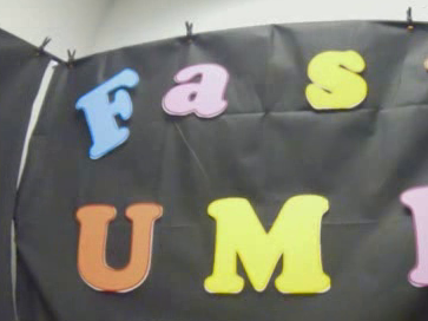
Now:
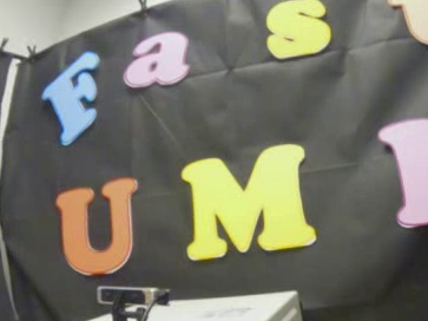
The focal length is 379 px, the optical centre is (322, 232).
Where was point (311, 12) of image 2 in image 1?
[351, 66]
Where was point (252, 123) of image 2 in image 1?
[282, 169]
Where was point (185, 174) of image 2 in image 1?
[211, 208]
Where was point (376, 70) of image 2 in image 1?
[405, 132]
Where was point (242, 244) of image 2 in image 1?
[259, 284]
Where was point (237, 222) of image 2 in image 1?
[257, 262]
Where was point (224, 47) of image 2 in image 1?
[263, 88]
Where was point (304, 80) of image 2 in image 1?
[337, 134]
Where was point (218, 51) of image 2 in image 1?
[257, 91]
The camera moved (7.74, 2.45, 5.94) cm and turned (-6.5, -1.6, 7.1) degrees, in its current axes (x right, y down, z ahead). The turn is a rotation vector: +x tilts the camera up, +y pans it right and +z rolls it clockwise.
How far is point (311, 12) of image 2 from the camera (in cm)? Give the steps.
Match in image 1: (351, 66)
Lens distortion: too large to triangulate
Estimated depth ≈ 96.2 cm
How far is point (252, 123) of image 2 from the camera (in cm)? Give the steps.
Match in image 1: (282, 169)
Lens distortion: too large to triangulate
Estimated depth ≈ 98.6 cm
